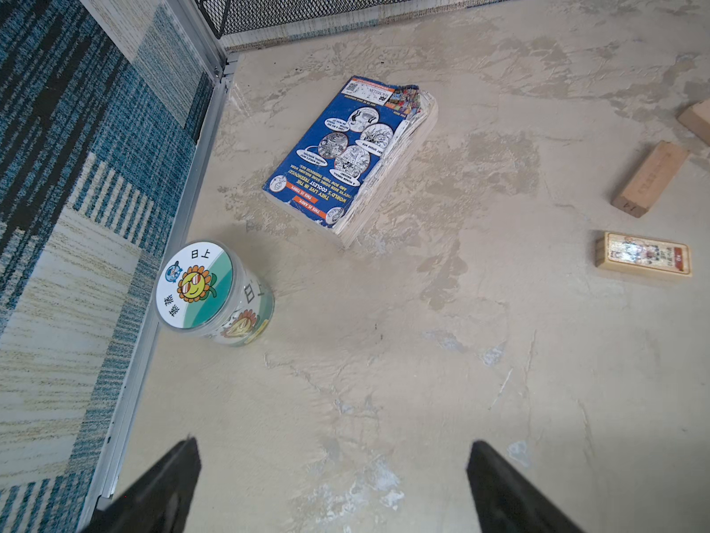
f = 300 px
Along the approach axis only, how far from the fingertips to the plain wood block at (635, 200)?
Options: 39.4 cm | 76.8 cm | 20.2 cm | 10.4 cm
20.2 cm
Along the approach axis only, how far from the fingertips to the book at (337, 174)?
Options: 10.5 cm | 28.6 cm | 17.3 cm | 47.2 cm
28.6 cm
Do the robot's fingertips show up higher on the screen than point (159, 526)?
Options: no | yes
yes
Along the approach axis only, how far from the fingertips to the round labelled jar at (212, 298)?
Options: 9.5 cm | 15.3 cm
15.3 cm
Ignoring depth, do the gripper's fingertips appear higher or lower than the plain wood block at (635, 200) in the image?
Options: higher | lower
lower
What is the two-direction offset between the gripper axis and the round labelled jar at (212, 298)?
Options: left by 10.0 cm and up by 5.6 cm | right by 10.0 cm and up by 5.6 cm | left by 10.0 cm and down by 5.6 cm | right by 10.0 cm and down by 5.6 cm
left by 10.0 cm and down by 5.6 cm
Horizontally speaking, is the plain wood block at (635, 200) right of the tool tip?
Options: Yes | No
Yes
